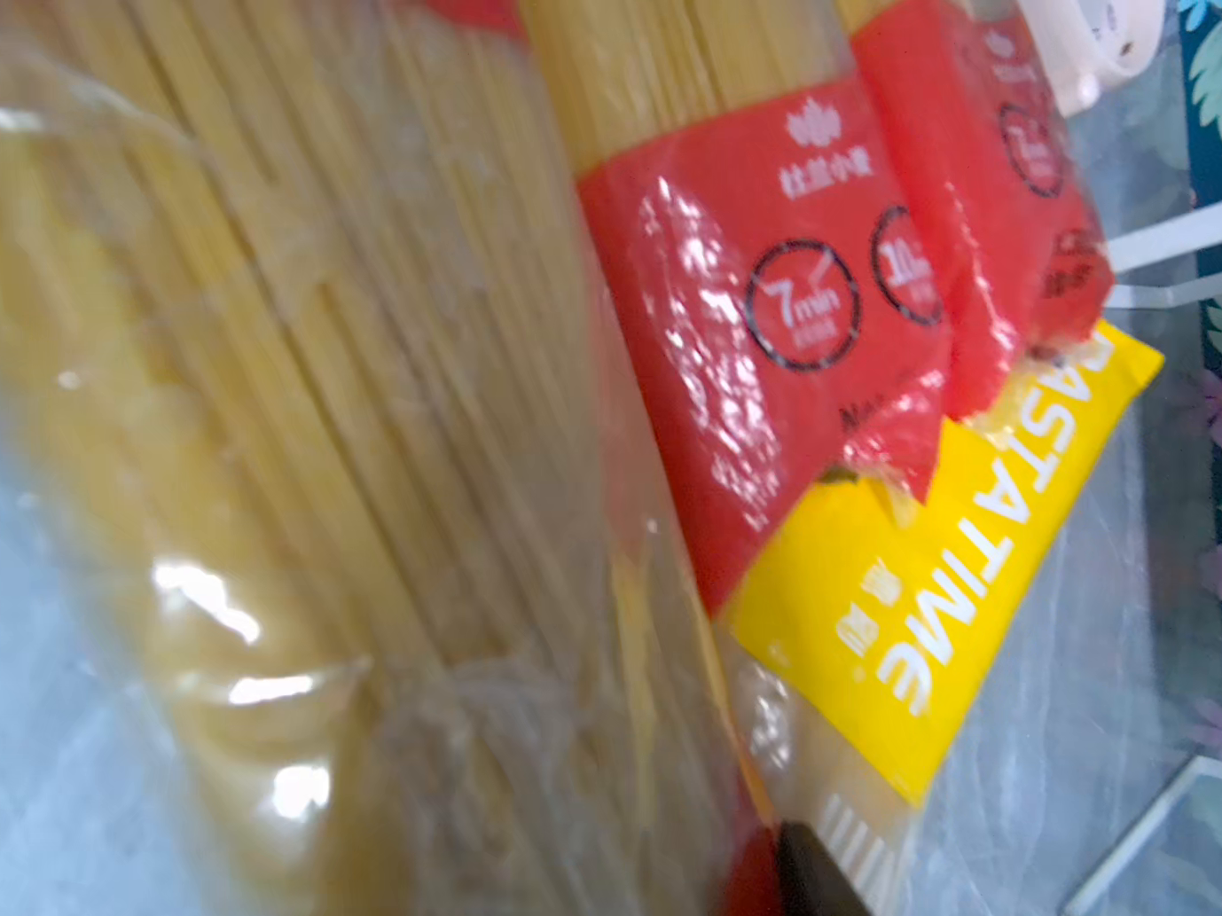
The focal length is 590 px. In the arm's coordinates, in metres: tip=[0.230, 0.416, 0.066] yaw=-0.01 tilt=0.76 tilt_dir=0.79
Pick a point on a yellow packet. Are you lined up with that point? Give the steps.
Yellow packet: at (872, 607)
Where the gripper would land if it went straight down: (629, 852)
Error right in the image ≈ 0.072 m
Error up in the image ≈ 0.032 m
Image right, in the arm's axes = (cos(yaw), sin(yaw)) = (cos(-0.01), sin(-0.01)) = (1.000, -0.010)
Image up, in the arm's axes = (-sin(yaw), cos(yaw)) = (0.010, 1.000)
Move = error right × image right + error up × image up = 0.072 × (1.000, -0.010) + 0.032 × (0.010, 1.000) = (0.072, 0.031) m
New position = tip + move = (0.230, 0.416) + (0.072, 0.031) = (0.302, 0.447) m
Length of the move = √(0.072² + 0.031²) = 0.078 m
Lined up (within 0.02 m)? 0.078 ≥ 0.02, so no
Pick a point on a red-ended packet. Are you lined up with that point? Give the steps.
Red-ended packet: at (1007, 219)
Where the gripper would land if it went straight down: (629, 852)
Error right in the image ≈ 0.078 m
Error up in the image ≈ 0.109 m
Image right, in the arm's axes = (cos(yaw), sin(yaw)) = (cos(-0.01), sin(-0.01)) = (1.000, -0.010)
Image up, in the arm's axes = (-sin(yaw), cos(yaw)) = (0.010, 1.000)
Move = error right × image right + error up × image up = 0.078 × (1.000, -0.010) + 0.109 × (0.010, 1.000) = (0.079, 0.108) m
New position = tip + move = (0.230, 0.416) + (0.079, 0.108) = (0.309, 0.524) m
Length of the move = √(0.079² + 0.108²) = 0.134 m
Lined up (within 0.02 m)? 0.134 ≥ 0.02, so no
